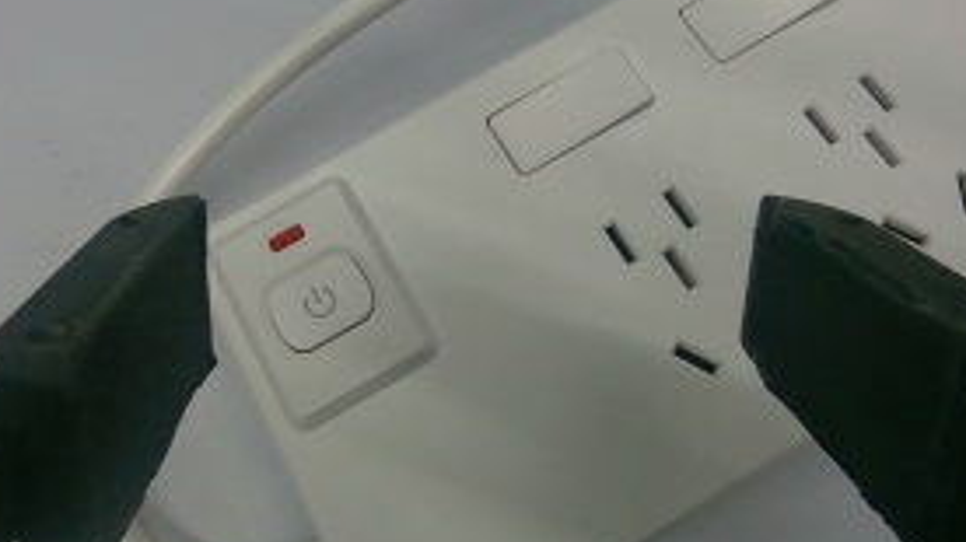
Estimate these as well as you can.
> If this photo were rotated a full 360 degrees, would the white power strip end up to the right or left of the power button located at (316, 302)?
right
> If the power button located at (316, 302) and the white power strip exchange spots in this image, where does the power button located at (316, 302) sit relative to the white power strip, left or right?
right
